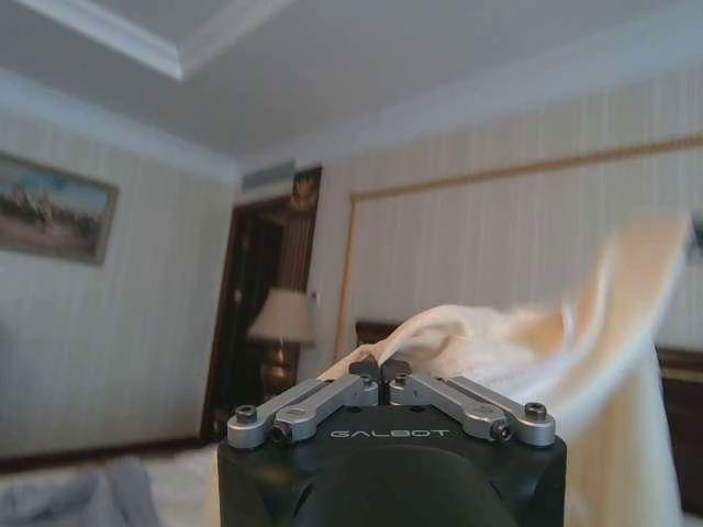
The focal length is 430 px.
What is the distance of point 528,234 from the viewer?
198.0 cm

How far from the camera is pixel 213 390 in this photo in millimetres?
3582

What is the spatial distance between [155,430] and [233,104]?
2522 mm

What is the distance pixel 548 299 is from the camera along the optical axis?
6.123 ft

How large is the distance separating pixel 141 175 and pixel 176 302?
103.6 cm

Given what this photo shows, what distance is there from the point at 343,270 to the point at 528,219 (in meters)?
1.190

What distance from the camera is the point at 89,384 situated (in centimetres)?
304.8

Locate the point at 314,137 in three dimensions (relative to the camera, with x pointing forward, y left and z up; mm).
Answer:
(3170, 286, 963)

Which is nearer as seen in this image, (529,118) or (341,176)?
(529,118)

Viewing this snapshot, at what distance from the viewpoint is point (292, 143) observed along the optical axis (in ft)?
10.932

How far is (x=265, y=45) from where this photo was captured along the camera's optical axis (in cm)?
217.7

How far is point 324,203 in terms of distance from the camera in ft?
9.854

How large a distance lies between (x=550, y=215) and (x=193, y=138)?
2.772 m

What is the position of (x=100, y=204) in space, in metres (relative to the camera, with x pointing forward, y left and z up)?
(3.113, 1.834, 0.467)

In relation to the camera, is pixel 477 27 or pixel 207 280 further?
pixel 207 280

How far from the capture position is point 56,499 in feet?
3.124

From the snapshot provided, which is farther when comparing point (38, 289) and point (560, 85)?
point (38, 289)
